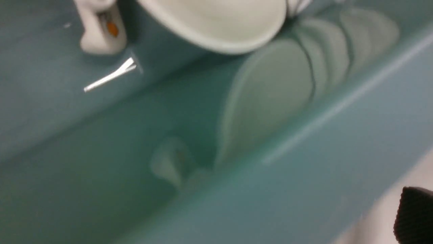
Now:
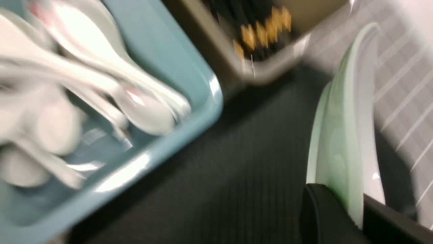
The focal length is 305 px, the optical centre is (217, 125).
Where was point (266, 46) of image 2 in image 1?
out of view
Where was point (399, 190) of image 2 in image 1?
out of view
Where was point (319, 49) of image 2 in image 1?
out of view
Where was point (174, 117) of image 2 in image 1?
out of view
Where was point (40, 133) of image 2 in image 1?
out of view
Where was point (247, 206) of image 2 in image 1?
out of view
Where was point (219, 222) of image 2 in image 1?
out of view
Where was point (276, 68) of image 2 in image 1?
out of view
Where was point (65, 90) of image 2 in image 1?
out of view
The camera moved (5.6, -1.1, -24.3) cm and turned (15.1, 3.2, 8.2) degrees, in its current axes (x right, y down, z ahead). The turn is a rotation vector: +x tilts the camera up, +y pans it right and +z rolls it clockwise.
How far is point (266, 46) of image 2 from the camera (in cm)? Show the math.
In image 1: out of view, so can't triangulate
Depth ≈ 44.5 cm
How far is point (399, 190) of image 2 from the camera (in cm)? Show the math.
In image 1: out of view, so can't triangulate
Depth ≈ 45.4 cm
